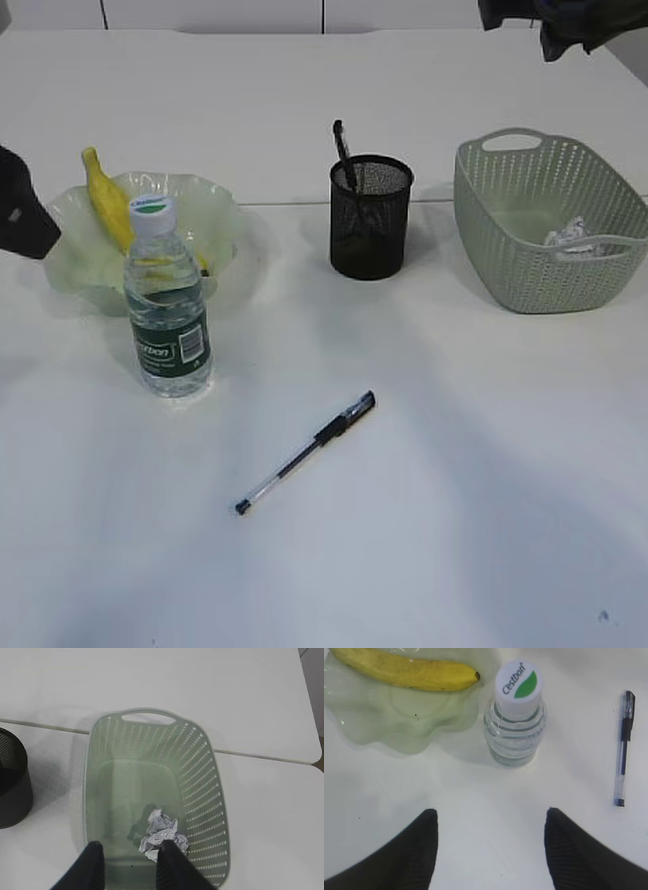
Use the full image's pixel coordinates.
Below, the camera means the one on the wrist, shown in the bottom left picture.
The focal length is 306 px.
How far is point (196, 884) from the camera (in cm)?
8.4
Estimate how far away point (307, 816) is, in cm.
47.3
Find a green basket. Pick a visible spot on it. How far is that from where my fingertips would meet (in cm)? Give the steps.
Where the fingertips would meet: pixel (129, 849), depth ≈ 12.1 cm
Green basket: pixel (206, 804), depth ≈ 38.0 cm
Forward = object depth - fingertip depth = 38.0 - 12.1 = 25.9 cm
Right of the fingertips ≈ 9.3 cm
Down from the fingertips ≈ -0.1 cm
Straight-line distance = √(forward² + right² + down²) = √(25.9² + 9.3² + (-0.1)²) = 27.5 cm
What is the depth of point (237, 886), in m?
0.407
